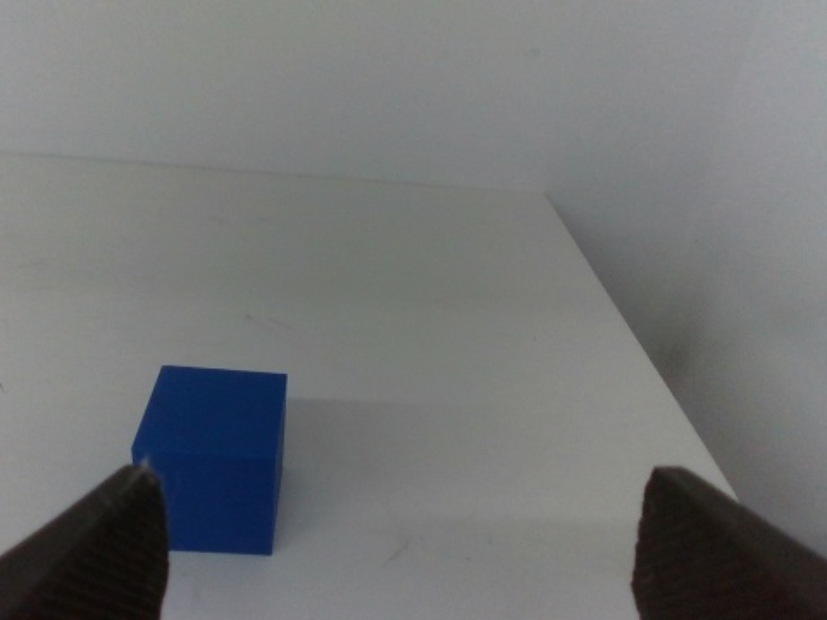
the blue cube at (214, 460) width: 5.2 centimetres.
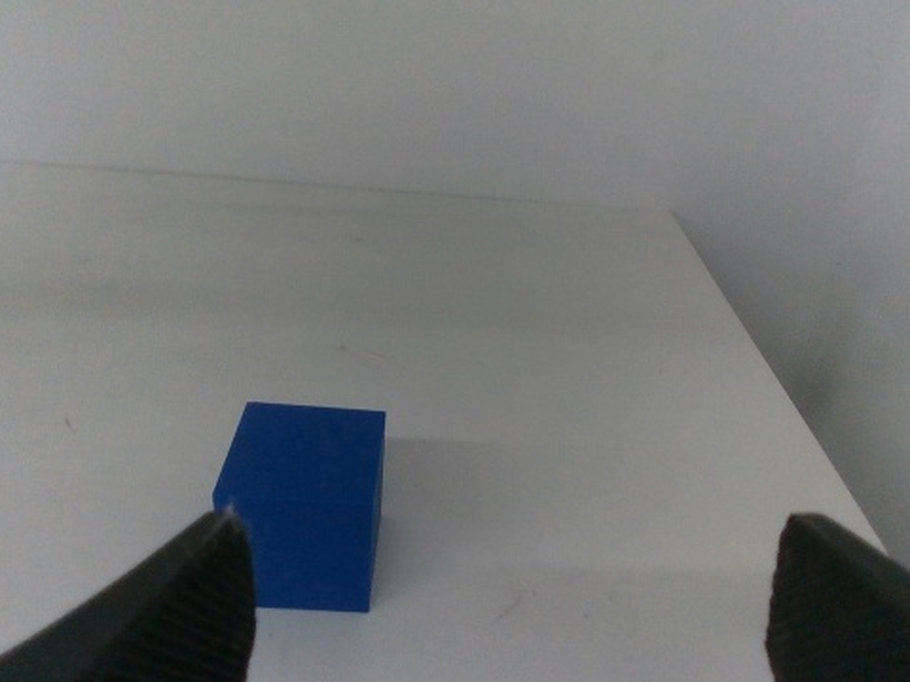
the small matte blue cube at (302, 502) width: 5.3 centimetres.
